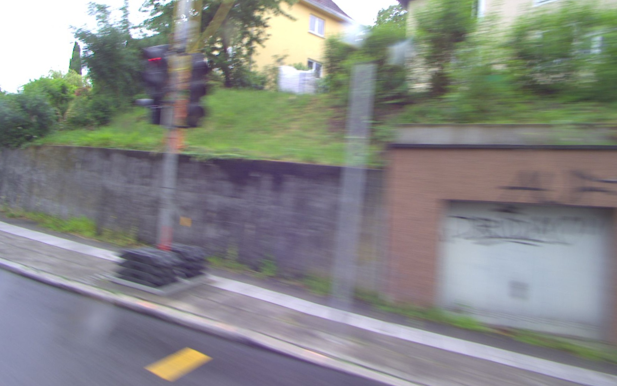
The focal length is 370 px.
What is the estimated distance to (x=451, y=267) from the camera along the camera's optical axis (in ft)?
18.6

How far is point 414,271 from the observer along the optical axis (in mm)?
5523

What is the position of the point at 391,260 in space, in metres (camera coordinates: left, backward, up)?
(-1.27, -5.66, -1.00)

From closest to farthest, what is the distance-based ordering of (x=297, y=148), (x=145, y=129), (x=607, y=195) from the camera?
1. (x=607, y=195)
2. (x=297, y=148)
3. (x=145, y=129)

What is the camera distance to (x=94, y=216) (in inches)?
319

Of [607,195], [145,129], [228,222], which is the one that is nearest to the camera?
[607,195]

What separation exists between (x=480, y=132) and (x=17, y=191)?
11160 mm

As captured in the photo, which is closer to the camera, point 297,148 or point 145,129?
point 297,148

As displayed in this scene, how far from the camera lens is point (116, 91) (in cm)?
1108

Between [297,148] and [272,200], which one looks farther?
[297,148]

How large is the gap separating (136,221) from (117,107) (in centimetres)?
519

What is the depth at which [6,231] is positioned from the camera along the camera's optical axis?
7.50 metres

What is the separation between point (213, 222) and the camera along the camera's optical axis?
6820 mm

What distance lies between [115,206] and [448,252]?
6.70 meters

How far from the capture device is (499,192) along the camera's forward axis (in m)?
5.24

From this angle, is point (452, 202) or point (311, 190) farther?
point (311, 190)

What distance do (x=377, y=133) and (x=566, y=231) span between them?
3.47 m

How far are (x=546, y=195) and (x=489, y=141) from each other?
3.68 ft

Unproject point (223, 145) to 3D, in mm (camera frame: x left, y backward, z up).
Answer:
(1814, -7875, 976)

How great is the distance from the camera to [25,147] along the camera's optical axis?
31.5ft

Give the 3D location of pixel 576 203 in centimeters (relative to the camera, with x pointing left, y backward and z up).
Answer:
(-359, -498, -13)

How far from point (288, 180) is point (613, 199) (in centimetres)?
462

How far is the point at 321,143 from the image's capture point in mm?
7600
